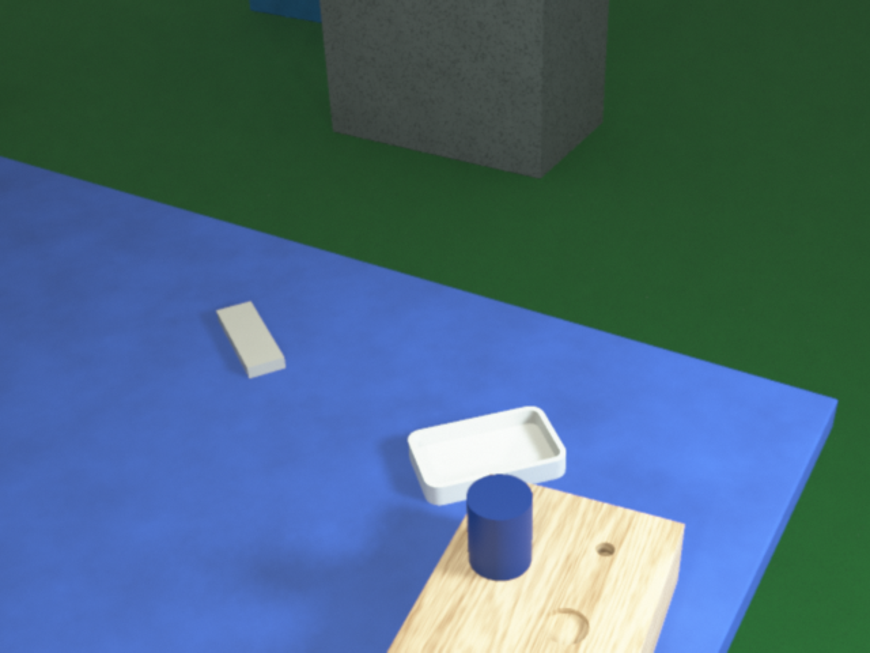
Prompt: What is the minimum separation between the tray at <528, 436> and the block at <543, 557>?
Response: 0.031 meters

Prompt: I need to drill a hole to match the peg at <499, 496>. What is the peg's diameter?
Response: 0.038 meters

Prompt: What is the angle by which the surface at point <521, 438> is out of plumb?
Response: 90 degrees

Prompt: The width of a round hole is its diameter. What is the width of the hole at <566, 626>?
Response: 0.026 meters

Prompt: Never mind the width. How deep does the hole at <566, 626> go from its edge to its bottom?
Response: 0.005 meters

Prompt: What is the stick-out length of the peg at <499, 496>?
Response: 0.049 meters

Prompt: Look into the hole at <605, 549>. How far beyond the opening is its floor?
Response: 0.009 meters

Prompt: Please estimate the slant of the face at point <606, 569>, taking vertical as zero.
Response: 90 degrees

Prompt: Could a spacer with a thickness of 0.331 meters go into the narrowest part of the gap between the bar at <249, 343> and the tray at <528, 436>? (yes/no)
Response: No

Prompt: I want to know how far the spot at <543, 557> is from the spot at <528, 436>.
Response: 0.170 meters

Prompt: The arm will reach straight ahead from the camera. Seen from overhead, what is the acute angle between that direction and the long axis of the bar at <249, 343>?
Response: 23 degrees

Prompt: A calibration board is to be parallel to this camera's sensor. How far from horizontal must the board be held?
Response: 55 degrees

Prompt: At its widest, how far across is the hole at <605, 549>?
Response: 0.012 meters

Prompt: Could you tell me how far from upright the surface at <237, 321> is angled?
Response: 90 degrees

